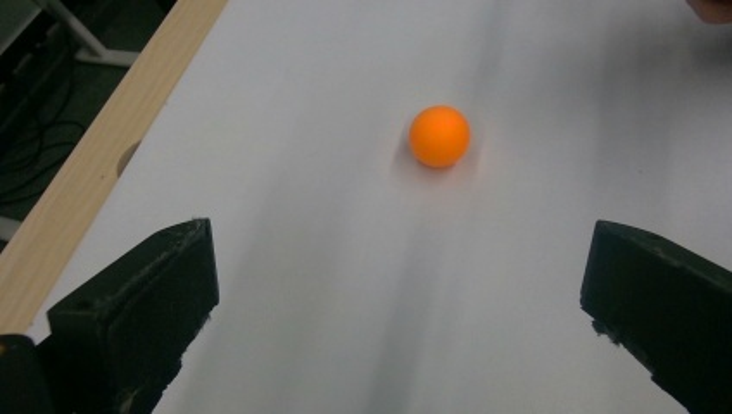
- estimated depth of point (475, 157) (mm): 262
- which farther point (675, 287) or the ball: ball
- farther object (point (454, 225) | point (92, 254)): point (92, 254)
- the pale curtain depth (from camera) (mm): Pale curtain not found
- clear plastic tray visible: No
